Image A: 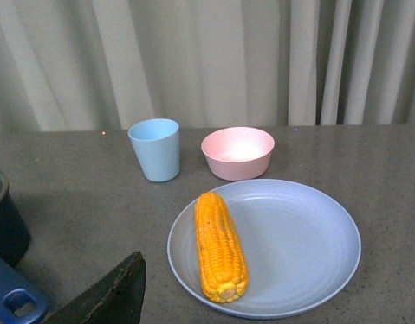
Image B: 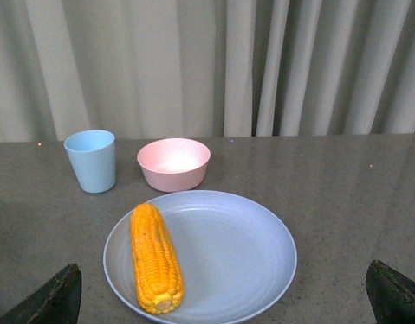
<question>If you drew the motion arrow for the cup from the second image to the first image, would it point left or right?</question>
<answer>right</answer>
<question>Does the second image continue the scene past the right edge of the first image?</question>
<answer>yes</answer>
